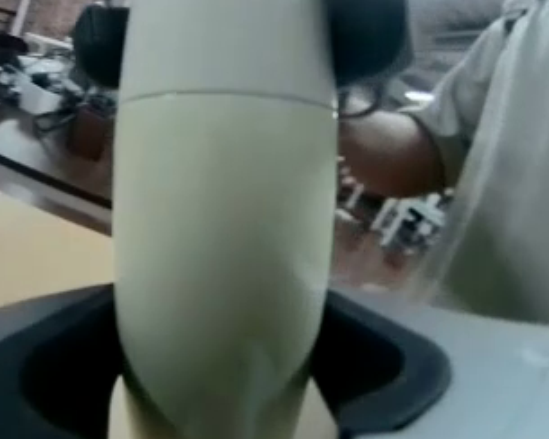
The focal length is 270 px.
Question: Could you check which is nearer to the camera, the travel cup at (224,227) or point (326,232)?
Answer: The travel cup at (224,227), it seems.

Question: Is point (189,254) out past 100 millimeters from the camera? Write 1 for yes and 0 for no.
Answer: 0

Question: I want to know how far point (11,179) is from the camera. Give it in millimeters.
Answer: The depth is 385 millimeters.

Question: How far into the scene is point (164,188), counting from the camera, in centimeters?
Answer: I'd say 6.9 centimeters.

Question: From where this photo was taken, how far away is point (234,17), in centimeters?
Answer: Roughly 5.9 centimeters.

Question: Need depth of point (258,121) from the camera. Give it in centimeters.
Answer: It's 6.8 centimeters away.

